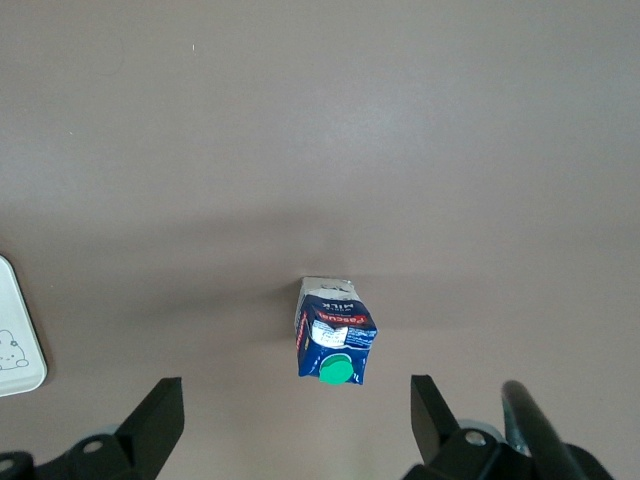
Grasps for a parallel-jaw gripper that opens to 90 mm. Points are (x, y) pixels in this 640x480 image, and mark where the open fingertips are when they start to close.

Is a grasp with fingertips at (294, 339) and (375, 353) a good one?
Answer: Yes

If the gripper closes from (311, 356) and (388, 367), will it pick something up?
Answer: No

